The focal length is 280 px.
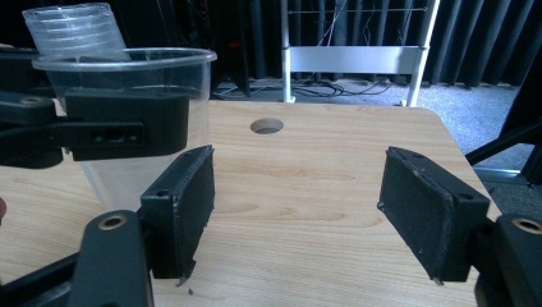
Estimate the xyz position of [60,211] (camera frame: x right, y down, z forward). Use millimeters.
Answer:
(-219, 61, 288)

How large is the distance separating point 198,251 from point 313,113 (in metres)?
0.282

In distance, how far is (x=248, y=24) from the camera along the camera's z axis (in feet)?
6.757

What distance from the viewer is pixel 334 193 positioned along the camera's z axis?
28.7 cm

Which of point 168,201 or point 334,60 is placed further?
point 334,60

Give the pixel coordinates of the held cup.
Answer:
[137,86]

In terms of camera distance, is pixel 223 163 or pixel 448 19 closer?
pixel 223 163

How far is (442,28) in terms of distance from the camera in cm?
178.1

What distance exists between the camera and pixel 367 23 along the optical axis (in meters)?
1.813

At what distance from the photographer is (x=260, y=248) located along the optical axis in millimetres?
236

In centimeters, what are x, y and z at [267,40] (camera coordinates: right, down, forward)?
(-2.1, -86.4, 212.5)

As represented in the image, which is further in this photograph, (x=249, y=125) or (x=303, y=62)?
(x=303, y=62)

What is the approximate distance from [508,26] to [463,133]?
0.841m

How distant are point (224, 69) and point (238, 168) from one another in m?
1.893

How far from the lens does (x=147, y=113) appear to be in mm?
95

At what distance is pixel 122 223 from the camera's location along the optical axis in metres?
0.065

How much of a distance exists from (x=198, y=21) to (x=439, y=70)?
1.716 meters

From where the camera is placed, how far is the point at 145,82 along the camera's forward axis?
0.153m
